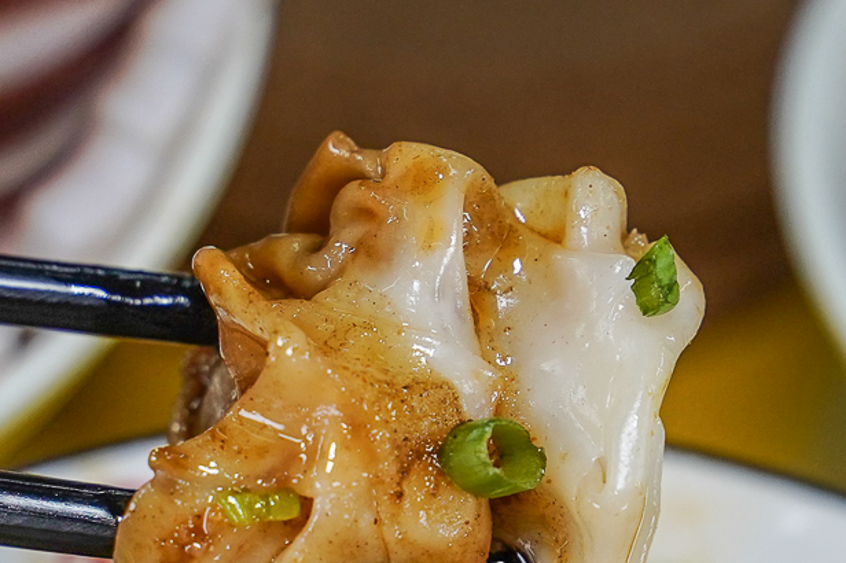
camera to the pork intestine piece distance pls Approx. 12.8 centimetres
